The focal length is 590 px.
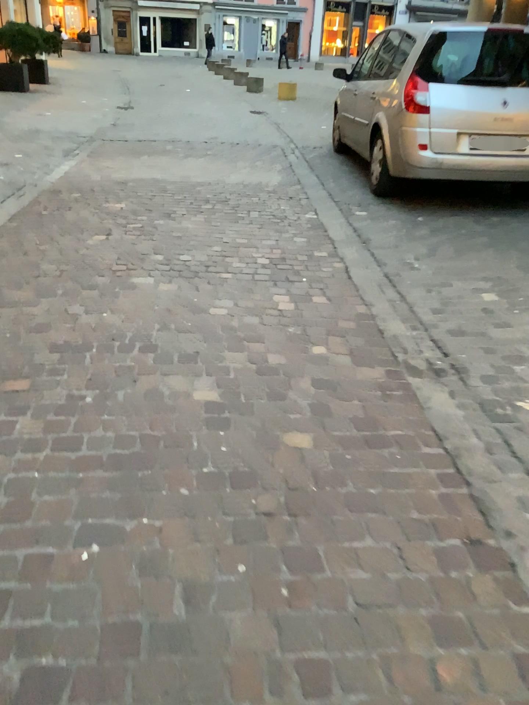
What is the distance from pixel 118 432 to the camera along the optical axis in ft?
7.08

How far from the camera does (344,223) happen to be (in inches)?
191

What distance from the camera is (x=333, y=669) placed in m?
1.35

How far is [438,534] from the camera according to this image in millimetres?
1761

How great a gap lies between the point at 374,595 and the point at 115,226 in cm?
370

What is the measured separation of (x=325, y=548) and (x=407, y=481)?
0.44m

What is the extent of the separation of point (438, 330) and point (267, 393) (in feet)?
3.71

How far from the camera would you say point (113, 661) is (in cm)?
135

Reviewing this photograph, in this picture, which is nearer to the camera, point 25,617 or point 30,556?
point 25,617

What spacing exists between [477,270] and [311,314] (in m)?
1.42

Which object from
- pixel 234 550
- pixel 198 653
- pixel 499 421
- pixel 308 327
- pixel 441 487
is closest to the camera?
pixel 198 653

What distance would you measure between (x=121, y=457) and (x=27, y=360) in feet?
2.92

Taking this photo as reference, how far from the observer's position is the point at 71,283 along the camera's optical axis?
137 inches

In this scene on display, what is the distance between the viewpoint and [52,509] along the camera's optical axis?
178 cm

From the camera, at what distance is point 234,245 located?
4215mm

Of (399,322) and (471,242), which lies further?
(471,242)

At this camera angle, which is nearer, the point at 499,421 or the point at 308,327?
the point at 499,421

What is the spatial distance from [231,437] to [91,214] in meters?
3.31

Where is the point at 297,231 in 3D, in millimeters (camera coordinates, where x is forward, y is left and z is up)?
(4586, -267, 887)

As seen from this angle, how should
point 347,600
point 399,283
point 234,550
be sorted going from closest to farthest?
point 347,600 < point 234,550 < point 399,283

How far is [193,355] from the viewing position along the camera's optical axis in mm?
2711

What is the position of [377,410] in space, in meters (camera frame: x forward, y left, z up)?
(2.37, -0.46, -0.26)

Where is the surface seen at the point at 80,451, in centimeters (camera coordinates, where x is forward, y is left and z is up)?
(205, 64, -37)
